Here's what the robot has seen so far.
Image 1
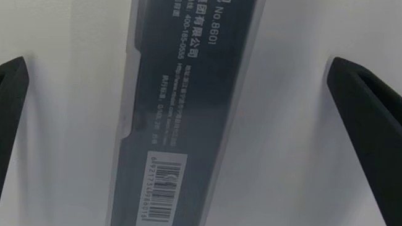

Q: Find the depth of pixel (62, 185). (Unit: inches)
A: About 6.2 inches.
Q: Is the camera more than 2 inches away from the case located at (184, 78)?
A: Yes.
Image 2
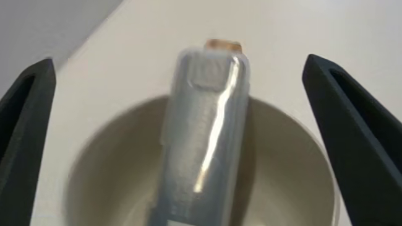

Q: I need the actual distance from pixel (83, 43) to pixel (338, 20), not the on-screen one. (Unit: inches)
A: Somewhere around 9.0 inches.
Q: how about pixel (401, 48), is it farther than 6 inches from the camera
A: Yes.
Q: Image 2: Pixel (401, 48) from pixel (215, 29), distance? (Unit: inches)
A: It's about 5.8 inches.
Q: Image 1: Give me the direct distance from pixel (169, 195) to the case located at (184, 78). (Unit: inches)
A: roughly 1.8 inches
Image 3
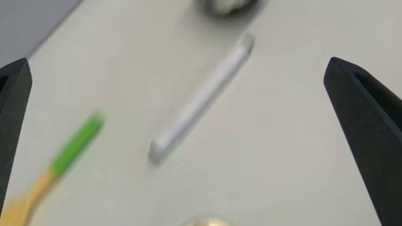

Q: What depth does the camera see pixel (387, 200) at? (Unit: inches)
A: 3.9 inches, roughly.
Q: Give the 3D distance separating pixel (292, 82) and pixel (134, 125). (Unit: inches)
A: They're about 6.8 inches apart.
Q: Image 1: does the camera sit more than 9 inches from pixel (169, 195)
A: No.
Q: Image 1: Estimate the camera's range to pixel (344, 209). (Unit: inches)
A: Roughly 7.1 inches.
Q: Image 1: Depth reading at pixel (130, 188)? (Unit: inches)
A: 5.6 inches or so.
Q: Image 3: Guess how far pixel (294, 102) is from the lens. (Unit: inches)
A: Roughly 16.0 inches.
